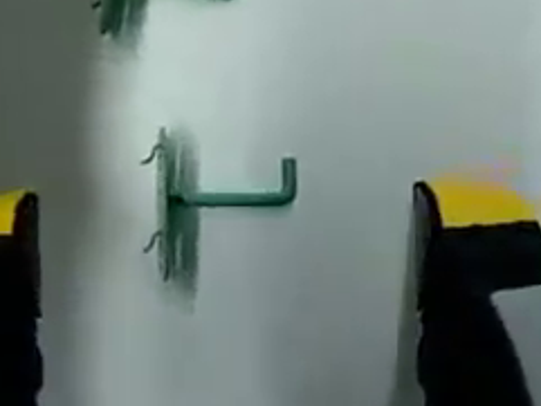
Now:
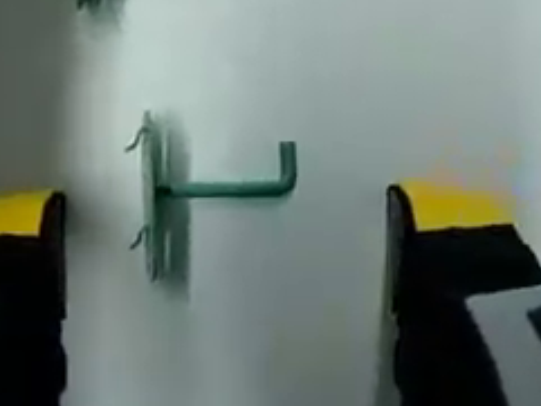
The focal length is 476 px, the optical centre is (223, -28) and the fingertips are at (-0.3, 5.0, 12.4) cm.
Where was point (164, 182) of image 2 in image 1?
[177, 192]
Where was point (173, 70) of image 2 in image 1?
[188, 90]
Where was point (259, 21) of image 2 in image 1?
[267, 46]
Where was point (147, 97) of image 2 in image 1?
[163, 115]
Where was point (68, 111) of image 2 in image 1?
[90, 130]
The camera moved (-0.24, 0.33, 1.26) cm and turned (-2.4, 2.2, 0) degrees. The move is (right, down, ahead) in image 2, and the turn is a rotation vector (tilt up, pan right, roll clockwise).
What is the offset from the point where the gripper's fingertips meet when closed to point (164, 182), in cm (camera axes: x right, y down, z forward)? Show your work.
Match in image 1: (177, 192)
Lens distortion: too large to triangulate
Estimated depth ≈ 12.3 cm
Right of the camera ≈ -1.6 cm
Down from the camera ≈ 5.8 cm
Offset = (right, down, depth) - fingertips = (-1.6, 5.8, 12.3) - (-0.3, 5.0, 12.4) = (-1.3, 0.8, -0.1) cm
Between the fingers? yes
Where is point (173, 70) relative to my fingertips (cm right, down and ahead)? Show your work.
Match in image 1: (188, 90)
Lens distortion: small
Without the rotation = (188, 90) rotated by (2.4, -2.2, 0) degrees = (170, 69)
Disparity in x = 170 - 173 = -3 px, too small to triangulate
Estimated depth ≈ 13.5 cm
Right of the camera = (x - centre x) × depth / focal length = (173 - 223) × 13.5 / 476 = -1.4 cm
Down from the camera = (y - centre y) × depth / focal length = (70 - (-28)) × 13.5 / 476 = 2.8 cm
Offset = (right, down, depth) - fingertips = (-1.4, 2.8, 13.5) - (-0.3, 5.0, 12.4) = (-1.1, -2.2, 1.1) cm
Between the fingers? no
